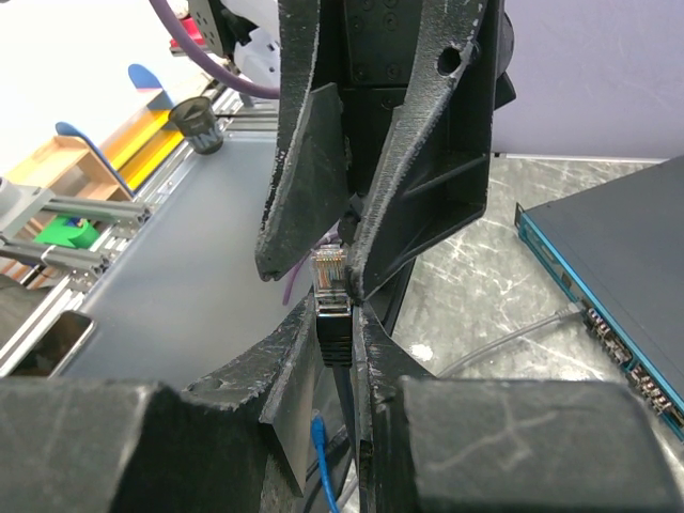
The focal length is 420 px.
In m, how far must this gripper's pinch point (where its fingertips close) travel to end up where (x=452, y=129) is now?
0.08

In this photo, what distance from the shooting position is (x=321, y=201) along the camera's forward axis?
0.557 feet

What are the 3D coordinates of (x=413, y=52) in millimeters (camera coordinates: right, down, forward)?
(25, -78, 163)

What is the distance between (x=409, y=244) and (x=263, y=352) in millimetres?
78

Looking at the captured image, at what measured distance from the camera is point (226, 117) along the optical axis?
96.3 cm

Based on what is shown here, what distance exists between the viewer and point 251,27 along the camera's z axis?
422 millimetres

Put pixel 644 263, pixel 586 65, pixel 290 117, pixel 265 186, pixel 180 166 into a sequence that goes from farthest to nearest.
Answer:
1. pixel 180 166
2. pixel 265 186
3. pixel 586 65
4. pixel 644 263
5. pixel 290 117

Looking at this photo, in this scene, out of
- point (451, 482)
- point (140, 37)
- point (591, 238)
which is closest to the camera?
point (451, 482)

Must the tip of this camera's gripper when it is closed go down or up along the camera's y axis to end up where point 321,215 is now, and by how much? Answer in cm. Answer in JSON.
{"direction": "up", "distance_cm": 3.4}

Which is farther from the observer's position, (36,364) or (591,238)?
(36,364)

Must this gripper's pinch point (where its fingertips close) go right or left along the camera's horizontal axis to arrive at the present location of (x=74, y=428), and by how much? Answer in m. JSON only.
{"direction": "left", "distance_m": 0.016}

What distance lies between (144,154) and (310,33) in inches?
97.21

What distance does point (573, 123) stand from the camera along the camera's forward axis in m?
0.64

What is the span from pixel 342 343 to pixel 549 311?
423 millimetres

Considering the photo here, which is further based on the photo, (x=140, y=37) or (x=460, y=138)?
(x=140, y=37)

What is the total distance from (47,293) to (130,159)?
1778 millimetres

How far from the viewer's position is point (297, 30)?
0.16 meters

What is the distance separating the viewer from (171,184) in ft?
2.73

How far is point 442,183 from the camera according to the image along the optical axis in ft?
0.55

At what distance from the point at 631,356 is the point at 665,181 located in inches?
9.67

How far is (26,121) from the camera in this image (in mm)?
1845

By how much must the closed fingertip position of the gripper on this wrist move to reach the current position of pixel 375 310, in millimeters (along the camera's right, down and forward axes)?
(37, 52, 380)

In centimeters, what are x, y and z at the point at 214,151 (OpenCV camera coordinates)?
(-28.2, -21.4, 87.1)

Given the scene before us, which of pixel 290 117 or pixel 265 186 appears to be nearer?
pixel 290 117

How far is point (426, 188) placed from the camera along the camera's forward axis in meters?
0.15

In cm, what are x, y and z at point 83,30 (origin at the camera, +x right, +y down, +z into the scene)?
(-125.9, -105.8, 196.6)

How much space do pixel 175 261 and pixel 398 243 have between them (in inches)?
24.30
